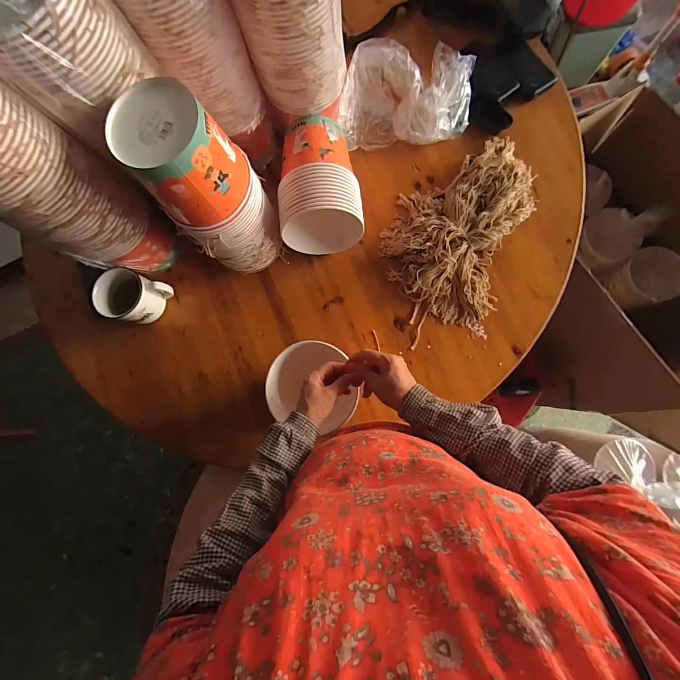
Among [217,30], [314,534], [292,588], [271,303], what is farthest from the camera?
[271,303]

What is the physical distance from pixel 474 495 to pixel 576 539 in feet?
0.27

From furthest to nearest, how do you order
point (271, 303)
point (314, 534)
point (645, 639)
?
point (271, 303)
point (314, 534)
point (645, 639)

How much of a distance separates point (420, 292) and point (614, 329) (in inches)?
19.45

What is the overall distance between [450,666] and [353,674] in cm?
5.3

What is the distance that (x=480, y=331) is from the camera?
0.68 meters

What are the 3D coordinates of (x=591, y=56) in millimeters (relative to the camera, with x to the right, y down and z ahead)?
(1029, -1161, 1323)

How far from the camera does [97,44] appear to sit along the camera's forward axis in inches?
15.55

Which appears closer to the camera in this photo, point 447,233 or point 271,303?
point 447,233

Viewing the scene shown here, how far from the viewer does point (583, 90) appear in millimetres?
1416

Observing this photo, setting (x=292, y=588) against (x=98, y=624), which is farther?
(x=98, y=624)

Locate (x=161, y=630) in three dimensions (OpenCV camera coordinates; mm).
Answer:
(-161, 261, 291)

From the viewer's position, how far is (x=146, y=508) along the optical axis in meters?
1.45

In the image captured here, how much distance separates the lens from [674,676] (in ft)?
0.51

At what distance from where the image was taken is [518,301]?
693mm

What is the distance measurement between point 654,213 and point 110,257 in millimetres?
1362

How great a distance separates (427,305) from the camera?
27.23 inches

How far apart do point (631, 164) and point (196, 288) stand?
3.985 ft

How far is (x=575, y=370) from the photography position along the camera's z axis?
93.7cm

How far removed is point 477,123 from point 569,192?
0.25 metres

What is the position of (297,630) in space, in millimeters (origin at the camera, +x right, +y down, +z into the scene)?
(-27, 181, 201)

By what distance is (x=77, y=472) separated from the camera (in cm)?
158.3

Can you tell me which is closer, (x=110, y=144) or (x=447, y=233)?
(x=110, y=144)
